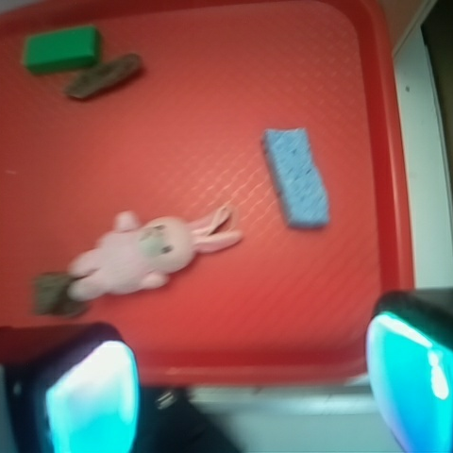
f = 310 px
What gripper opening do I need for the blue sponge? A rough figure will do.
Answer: About 3 cm
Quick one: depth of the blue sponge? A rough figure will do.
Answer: About 20 cm
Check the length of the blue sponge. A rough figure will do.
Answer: About 7 cm
